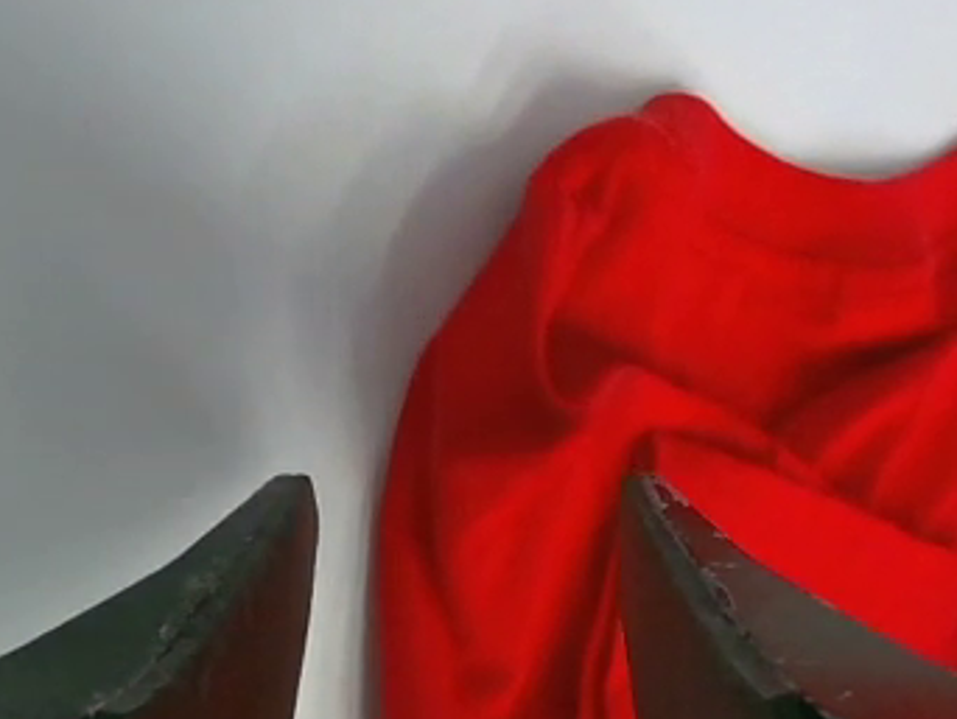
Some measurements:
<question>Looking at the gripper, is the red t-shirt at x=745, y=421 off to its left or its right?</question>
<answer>To bring the tool in line with the red t-shirt at x=745, y=421, nudge it right.</answer>
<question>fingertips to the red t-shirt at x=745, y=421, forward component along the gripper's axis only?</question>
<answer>In the pointing direction, the distance still to close between the jaws and the red t-shirt at x=745, y=421 is 1.7in.</answer>
